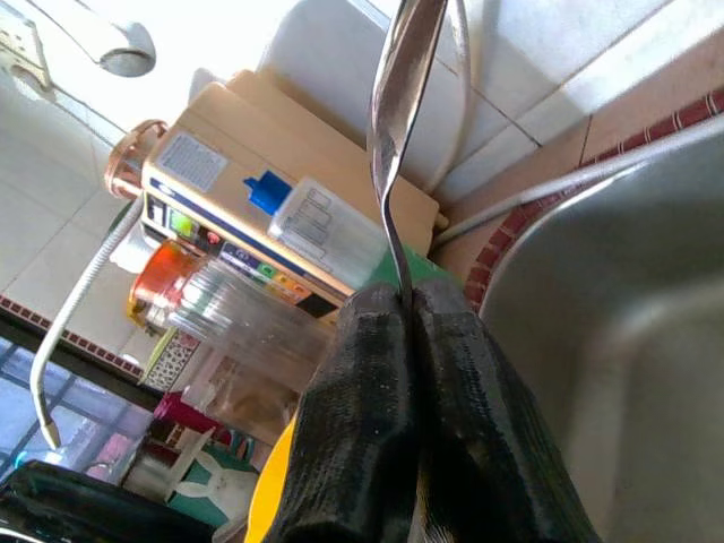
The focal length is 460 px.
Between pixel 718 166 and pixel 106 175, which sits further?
pixel 106 175

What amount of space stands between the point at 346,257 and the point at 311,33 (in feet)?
0.745

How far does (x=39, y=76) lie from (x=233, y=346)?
548 mm

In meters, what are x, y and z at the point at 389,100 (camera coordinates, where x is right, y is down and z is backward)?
(0.006, -0.036, -0.098)

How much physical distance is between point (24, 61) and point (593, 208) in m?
0.797

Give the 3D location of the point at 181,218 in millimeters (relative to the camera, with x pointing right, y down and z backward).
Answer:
(-181, -45, -450)

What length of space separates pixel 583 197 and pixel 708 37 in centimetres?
12.5

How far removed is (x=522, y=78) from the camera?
0.380 meters

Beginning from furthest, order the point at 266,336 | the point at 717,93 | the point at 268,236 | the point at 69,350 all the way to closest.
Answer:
the point at 69,350 > the point at 266,336 > the point at 268,236 > the point at 717,93

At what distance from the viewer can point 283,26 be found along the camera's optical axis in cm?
43.9

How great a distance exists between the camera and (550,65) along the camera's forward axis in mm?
360

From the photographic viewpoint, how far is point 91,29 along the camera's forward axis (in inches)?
20.86

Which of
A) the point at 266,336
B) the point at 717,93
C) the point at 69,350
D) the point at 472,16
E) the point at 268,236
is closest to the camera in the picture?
the point at 717,93

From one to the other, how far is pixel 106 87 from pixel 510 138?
57.2cm

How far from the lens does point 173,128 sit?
15.47 inches

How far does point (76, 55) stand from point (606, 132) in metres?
0.666

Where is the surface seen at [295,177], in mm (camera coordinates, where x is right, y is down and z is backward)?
(-64, -83, -429)

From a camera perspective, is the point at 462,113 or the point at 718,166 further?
the point at 462,113

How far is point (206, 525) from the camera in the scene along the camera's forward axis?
53.8cm

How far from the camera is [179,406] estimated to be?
0.763 metres

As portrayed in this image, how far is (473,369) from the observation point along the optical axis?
0.211ft

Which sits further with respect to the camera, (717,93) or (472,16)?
(472,16)

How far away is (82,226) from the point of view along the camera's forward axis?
92.7 cm
